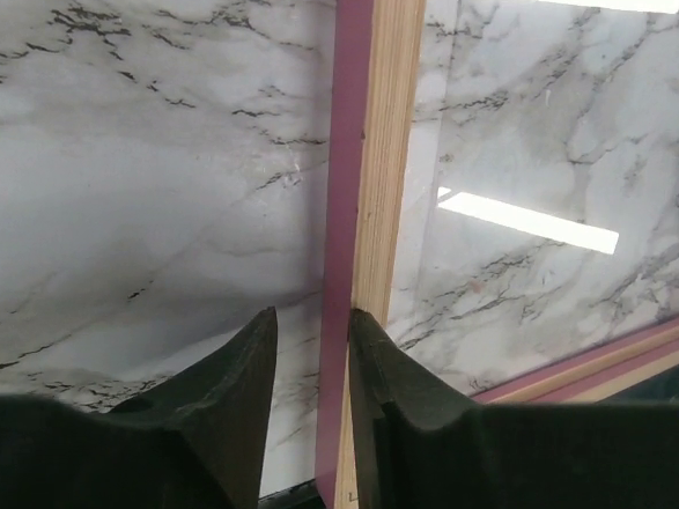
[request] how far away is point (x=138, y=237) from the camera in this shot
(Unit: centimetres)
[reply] 12.5 cm
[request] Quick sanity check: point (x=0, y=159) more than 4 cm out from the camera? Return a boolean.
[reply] true
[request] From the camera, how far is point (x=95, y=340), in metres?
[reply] 0.131 m
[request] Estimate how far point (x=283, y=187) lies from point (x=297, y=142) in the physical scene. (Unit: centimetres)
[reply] 1.4 cm
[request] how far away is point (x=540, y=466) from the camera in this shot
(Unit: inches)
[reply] 1.2 in
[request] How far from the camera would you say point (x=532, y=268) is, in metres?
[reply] 0.222 m
